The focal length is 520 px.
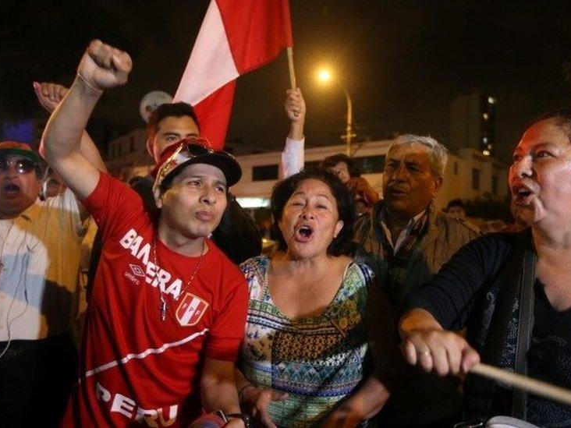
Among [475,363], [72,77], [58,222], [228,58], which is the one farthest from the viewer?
[72,77]

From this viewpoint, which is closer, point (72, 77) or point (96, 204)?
point (96, 204)

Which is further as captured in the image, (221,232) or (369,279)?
(221,232)

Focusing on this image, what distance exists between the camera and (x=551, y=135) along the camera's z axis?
2.28m

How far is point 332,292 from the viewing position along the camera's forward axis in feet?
9.20

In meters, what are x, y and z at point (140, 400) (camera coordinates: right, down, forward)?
(-0.70, 0.91, 2.58)

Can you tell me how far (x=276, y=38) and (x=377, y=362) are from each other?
10.2ft

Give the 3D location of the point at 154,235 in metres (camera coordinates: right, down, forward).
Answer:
(-0.71, 0.12, 2.90)

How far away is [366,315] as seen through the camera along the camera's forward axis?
108 inches

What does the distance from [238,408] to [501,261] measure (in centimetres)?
141

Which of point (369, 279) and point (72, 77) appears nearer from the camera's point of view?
point (369, 279)

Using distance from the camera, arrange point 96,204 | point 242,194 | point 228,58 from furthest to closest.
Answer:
point 242,194 > point 228,58 > point 96,204

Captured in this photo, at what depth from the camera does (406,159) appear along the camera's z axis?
423cm

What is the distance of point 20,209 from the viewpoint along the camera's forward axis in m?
3.67

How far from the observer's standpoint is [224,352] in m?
2.66

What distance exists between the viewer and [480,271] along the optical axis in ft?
7.76

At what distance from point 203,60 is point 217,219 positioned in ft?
7.97

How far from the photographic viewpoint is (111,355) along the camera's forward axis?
8.77ft

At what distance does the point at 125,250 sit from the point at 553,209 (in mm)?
2114

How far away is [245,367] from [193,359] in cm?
29

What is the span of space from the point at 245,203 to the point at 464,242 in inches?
1970

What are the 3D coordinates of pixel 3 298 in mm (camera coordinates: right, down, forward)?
(-1801, 540, 3458)

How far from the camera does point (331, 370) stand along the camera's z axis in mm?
2639
